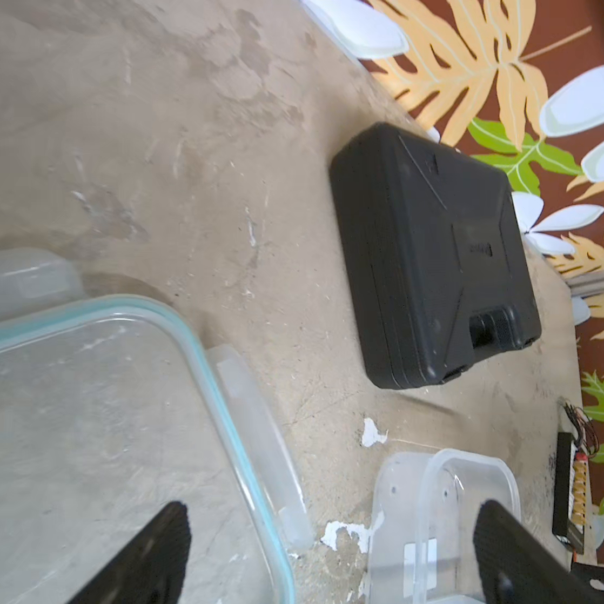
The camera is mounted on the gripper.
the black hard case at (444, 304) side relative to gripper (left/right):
right
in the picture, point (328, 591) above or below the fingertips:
below
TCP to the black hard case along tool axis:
18.8cm
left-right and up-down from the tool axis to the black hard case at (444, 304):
8.0cm to the right; 2.7cm down
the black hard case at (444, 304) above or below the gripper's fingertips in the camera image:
above
